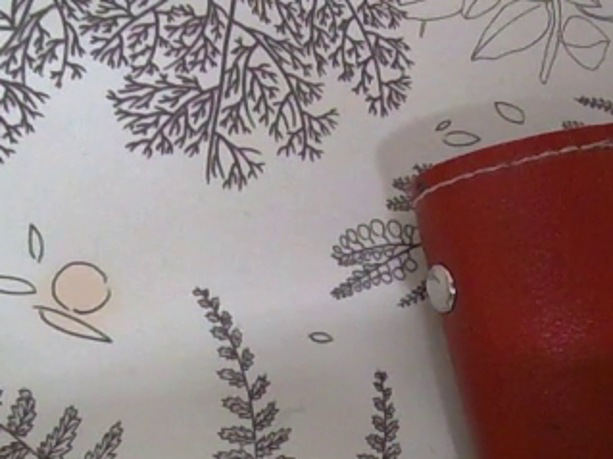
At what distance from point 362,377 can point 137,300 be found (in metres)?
0.033

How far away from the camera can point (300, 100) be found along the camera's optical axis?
0.382 ft

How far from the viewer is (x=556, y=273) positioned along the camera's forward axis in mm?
96

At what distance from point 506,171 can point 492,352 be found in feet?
0.078

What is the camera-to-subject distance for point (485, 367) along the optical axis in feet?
0.314

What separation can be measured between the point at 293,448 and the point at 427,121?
0.180ft

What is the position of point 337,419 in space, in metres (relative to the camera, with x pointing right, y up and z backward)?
(0.004, -0.027, -0.104)

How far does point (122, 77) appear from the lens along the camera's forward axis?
11.2cm

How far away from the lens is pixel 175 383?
10.2cm

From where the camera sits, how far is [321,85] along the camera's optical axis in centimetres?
11.8

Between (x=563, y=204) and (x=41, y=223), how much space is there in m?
0.070

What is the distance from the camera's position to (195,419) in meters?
0.101

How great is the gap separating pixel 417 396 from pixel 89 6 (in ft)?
0.243

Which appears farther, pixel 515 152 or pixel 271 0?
pixel 271 0

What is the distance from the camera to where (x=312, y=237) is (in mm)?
111

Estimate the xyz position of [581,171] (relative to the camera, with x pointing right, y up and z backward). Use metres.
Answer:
(0.037, 0.008, -0.100)

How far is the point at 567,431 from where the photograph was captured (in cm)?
9.2

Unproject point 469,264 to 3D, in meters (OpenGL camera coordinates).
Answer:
(0.022, -0.005, -0.098)

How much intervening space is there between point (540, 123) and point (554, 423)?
0.053 m
